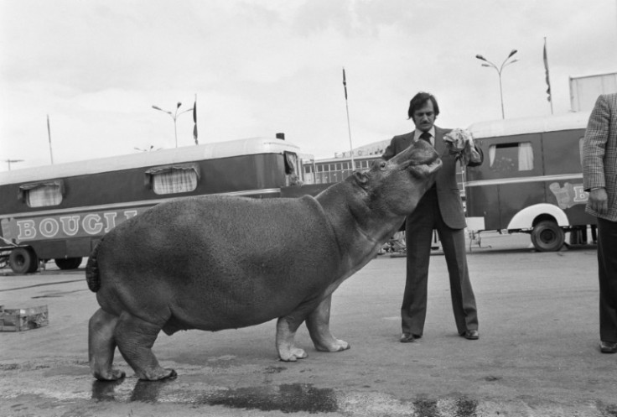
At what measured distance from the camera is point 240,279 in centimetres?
359

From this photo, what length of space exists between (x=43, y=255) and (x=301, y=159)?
7.62 metres

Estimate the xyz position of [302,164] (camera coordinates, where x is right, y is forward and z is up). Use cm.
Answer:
(-17, 1547, 118)

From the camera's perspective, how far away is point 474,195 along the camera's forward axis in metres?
13.0

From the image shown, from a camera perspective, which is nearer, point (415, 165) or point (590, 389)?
point (590, 389)

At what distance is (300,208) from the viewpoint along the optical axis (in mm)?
3910

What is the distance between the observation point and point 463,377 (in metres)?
3.45

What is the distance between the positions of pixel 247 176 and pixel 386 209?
32.6ft

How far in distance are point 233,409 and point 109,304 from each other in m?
1.16

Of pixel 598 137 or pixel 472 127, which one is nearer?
pixel 598 137

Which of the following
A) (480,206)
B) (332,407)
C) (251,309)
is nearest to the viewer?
(332,407)

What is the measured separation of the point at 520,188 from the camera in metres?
12.8

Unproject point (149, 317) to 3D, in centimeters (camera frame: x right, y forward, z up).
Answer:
(-99, 356, -68)

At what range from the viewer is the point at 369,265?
40.7ft

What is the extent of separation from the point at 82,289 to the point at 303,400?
317 inches

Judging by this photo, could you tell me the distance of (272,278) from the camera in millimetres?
3664

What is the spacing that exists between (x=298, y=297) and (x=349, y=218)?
25.6 inches

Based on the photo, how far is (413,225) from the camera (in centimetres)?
477

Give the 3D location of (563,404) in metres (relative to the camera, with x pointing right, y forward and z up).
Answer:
(1.30, 2.90, -1.00)

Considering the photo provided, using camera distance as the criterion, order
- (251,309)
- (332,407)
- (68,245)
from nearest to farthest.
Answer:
(332,407) → (251,309) → (68,245)

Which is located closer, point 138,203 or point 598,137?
point 598,137

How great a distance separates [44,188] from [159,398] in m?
14.2

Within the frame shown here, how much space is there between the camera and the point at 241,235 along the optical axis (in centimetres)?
362
